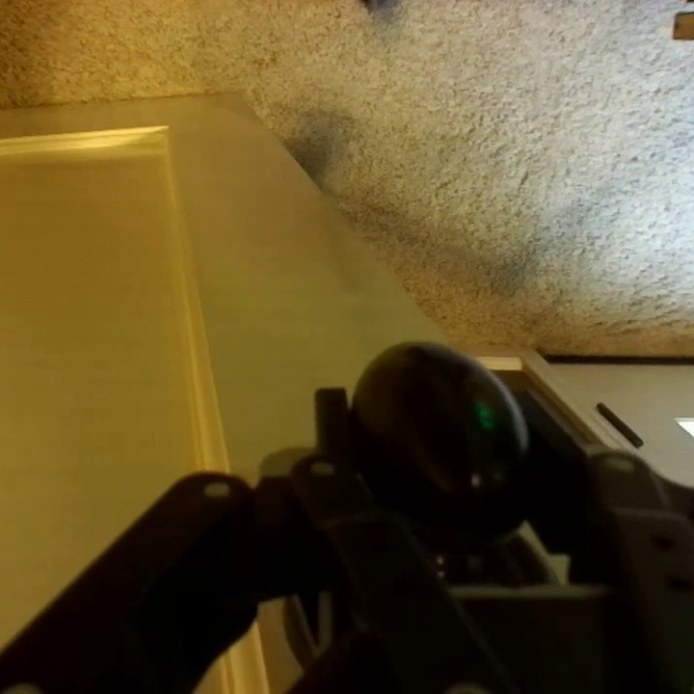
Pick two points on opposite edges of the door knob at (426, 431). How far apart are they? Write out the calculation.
True span ≈ 3.6 cm
Edge pixels: (352, 411), (526, 459)
Apparent span = √((526 - 352)² + (459 - 411)²) = 180 px
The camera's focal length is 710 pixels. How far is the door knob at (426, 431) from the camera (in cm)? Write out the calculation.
Depth = focal length × true span / apparent span = 710 × 3.6 / 180 = 14.2 cm
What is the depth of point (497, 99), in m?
1.045
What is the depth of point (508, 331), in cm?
122.6
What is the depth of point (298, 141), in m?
1.024
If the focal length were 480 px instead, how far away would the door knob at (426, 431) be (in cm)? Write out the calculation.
Depth = focal length × true span / apparent span = 480 × 3.6 / 180 = 9.6 cm
